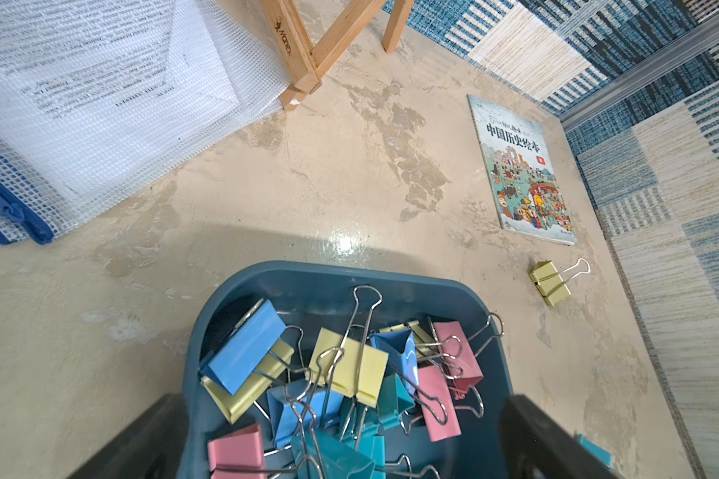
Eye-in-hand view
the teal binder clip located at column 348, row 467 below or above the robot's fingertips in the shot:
below
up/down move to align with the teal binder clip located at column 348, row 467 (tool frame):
down by 115 mm
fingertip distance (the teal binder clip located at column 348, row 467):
124 mm
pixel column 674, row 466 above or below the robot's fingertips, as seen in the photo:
below
